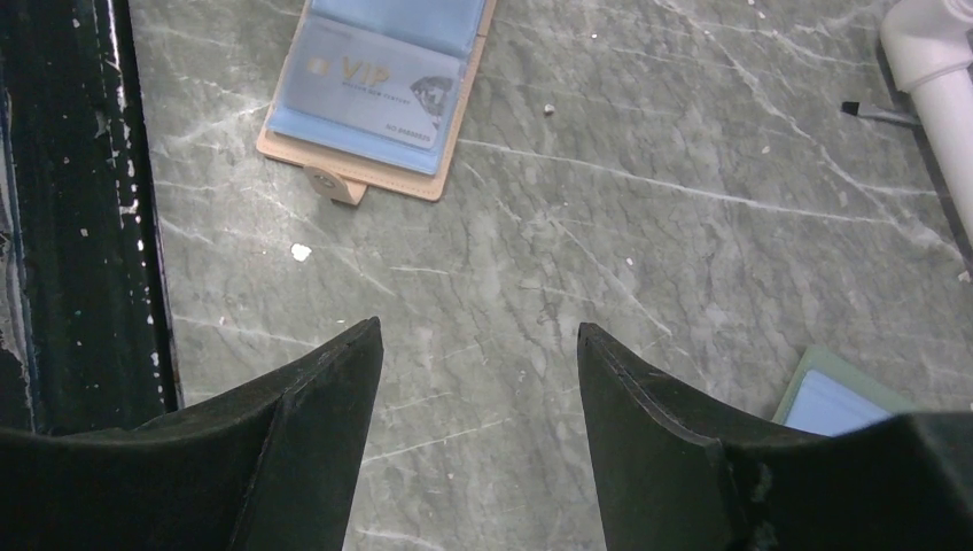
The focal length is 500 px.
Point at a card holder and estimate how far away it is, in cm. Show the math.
Location: (376, 75)
Endpoints: (291, 53), (465, 101)
Size in pixels = sqrt((465 - 291)**2 + (101 - 53)**2) = 180 px
Actual size ~ 10.0 cm
Distance = focal length * actual size / size in pixels = 500 * 10.0 / 180 = 27.8 cm
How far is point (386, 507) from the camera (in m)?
0.261
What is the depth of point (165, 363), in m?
0.261
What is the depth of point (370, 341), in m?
0.135
